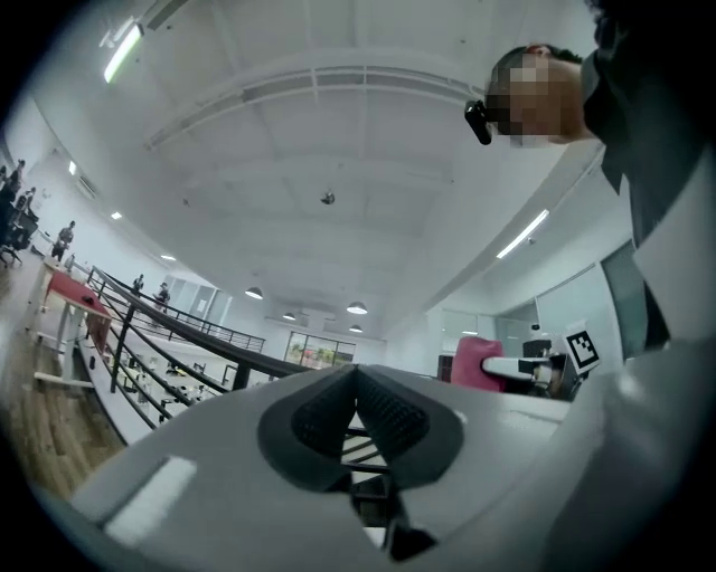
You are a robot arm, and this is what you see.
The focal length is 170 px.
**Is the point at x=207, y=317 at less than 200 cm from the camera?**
No

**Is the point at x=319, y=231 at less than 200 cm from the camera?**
No

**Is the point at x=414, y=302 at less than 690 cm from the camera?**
Yes

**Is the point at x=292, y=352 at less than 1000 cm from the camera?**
Yes

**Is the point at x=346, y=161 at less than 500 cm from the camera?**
Yes

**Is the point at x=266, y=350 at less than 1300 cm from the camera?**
Yes

